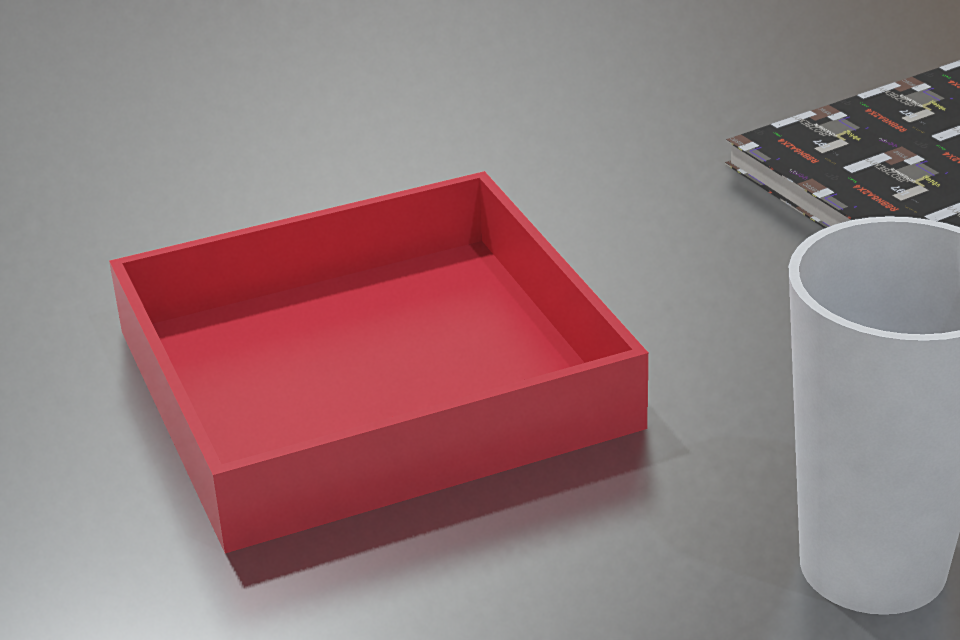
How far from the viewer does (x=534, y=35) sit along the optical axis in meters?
0.924

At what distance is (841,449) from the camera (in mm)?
523

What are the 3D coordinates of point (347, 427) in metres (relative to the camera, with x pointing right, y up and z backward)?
(-0.048, -0.039, -0.644)

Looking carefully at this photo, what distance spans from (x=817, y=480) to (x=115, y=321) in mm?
306

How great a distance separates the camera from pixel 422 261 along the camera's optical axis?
2.418ft

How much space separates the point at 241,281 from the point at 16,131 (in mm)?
205

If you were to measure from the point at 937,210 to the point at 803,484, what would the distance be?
0.228 m

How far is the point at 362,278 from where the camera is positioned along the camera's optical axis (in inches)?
28.65

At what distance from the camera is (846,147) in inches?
30.90

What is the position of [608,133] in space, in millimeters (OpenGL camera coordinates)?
(60, 87, -831)

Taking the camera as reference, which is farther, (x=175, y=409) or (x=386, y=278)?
(x=386, y=278)

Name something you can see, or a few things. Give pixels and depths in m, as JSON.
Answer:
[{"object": "cup", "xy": [877, 409], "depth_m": 0.507}]

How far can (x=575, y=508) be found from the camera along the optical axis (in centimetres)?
60.6

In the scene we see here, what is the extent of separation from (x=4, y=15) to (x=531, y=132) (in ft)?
1.059

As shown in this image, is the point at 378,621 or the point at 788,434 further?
the point at 788,434

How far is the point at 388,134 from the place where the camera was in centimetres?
83.8

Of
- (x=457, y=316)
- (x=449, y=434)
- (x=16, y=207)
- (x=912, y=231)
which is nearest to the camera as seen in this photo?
(x=912, y=231)

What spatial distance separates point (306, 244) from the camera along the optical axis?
0.715m
